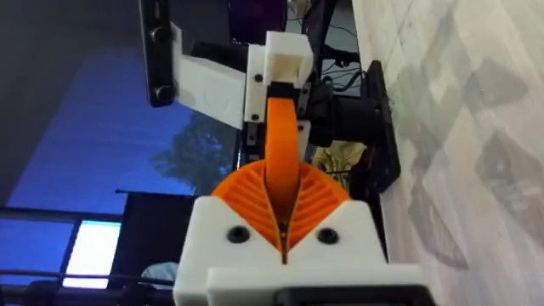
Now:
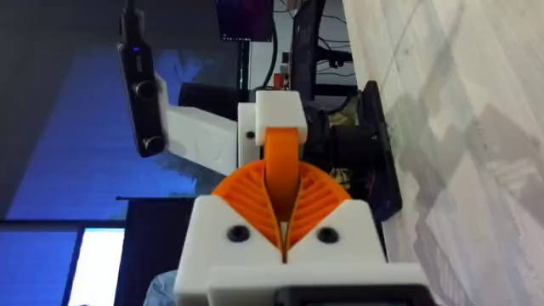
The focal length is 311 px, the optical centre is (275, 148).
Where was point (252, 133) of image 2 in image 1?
[259, 76]
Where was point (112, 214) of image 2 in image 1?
[110, 206]
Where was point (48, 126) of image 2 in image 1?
[53, 116]
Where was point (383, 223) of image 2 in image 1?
[382, 195]
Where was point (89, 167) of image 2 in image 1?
[91, 159]
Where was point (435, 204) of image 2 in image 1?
[431, 164]
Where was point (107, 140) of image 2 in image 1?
[111, 134]
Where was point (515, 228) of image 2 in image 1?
[506, 165]
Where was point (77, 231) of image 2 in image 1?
[74, 223]
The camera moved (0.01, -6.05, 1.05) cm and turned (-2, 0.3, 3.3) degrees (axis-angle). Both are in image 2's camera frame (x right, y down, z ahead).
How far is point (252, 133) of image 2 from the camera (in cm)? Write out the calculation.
Match in image 1: (259, 76)
Lens distortion: small
With the camera's turn undone = (259, 76) rotated by (2, -0.3, -3.3) degrees = (253, 66)
Parallax in y = 66 - 133 = -67 px
Pixels from centre = 66 - 148 = -82 px
Depth = (focal length * move down - pixels from centre * move ahead) / parallax = (311 * (-6.05) - (-82) * 1.05) / (-67) = (-1881.55 - (-86.1)) / (-67) = -1795.45 / (-67) = 26.8 cm
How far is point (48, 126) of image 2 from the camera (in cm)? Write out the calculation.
Match in image 1: (53, 116)
Lens distortion: small
With the camera's turn undone = (53, 116) rotated by (2, -0.3, -3.3) degrees = (48, 118)
Parallax in y = 118 - 126 = -8 px, too small to triangulate
Depth ≈ 255.0 cm
